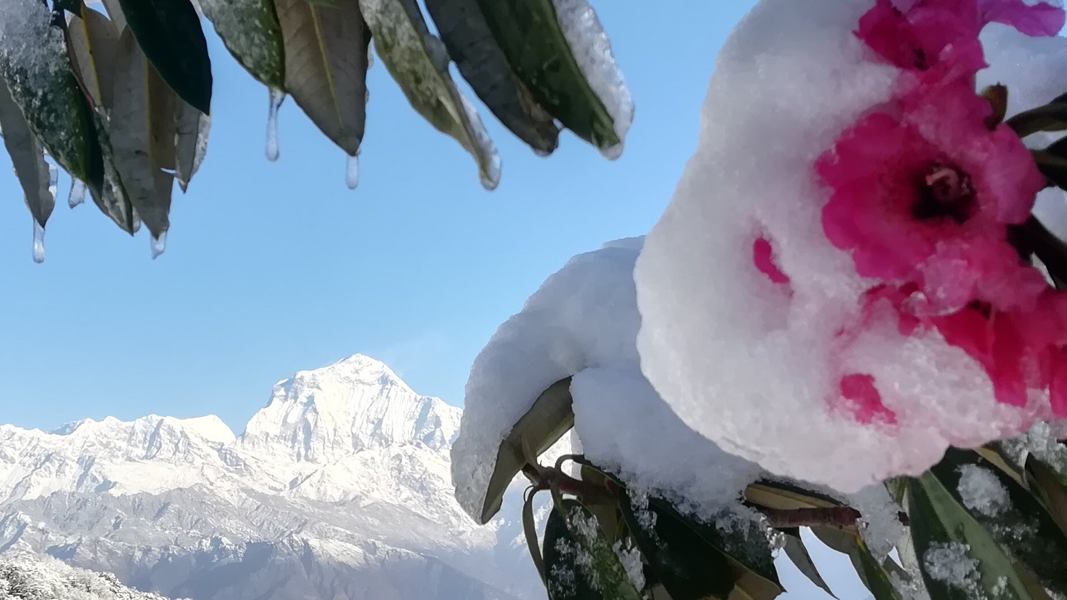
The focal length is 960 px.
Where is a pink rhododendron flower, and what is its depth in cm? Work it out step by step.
Pixel: (928, 191)
Edges: (829, 240), (1021, 144)
Span in pixels = √((1021 − 829)² + (240 − 144)²) = 215 px
Physical span ≈ 4.8 cm
Distance = focal length × physical span ÷ span in pixels = 960 × 4.8 ÷ 215 = 21.4 cm
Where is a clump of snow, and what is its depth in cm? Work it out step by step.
Pixel: (764, 323)
Edges: (764, 0), (820, 480)
Span in pixels = √((820 − 764)² + (480 − 0)²) = 483 px
Physical span ≈ 11.7 cm
Distance = focal length × physical span ÷ span in pixels = 960 × 11.7 ÷ 483 = 23.3 cm
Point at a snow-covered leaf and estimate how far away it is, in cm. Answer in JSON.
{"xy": [401, 18], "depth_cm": 30.3}
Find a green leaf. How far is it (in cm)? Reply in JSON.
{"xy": [529, 8], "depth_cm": 28.9}
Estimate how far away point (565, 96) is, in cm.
28.4
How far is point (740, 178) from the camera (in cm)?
23.5
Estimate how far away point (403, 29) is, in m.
0.304
